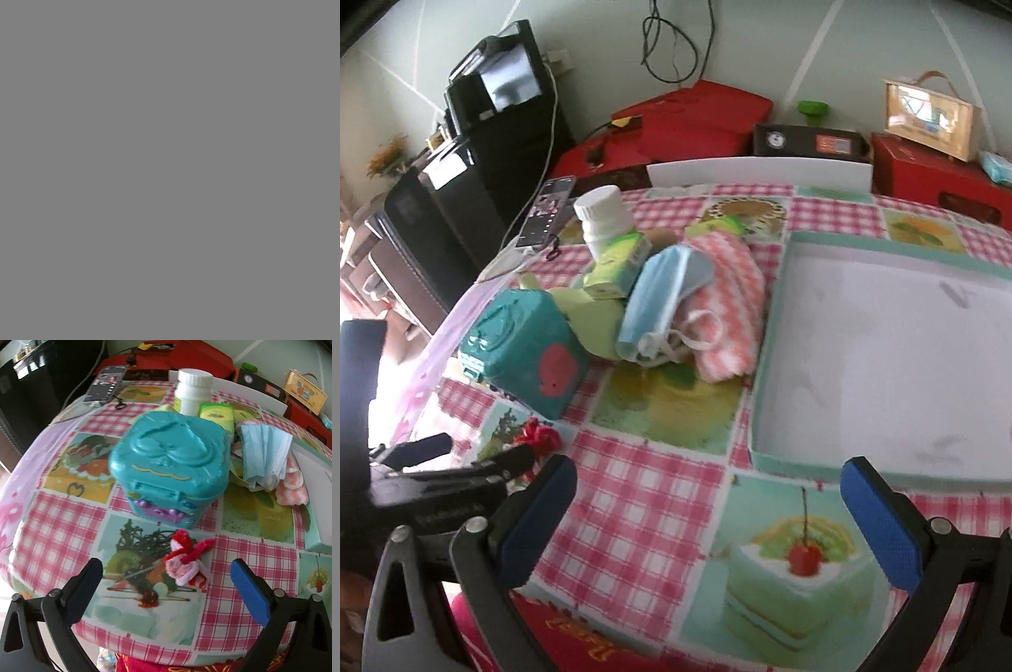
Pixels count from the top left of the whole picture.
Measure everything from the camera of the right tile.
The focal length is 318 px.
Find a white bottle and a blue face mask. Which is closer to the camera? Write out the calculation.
White bottle: at (602, 217), depth ≈ 28.3 cm
Blue face mask: at (657, 299), depth ≈ 23.0 cm
Compare the depths: 23.0 < 28.3
Closer: blue face mask
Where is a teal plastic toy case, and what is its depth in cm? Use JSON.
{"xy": [524, 346], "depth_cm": 19.4}
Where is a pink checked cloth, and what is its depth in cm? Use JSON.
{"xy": [731, 320], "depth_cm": 21.5}
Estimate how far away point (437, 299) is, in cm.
57.9
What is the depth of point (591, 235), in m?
0.298
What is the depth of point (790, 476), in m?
0.181
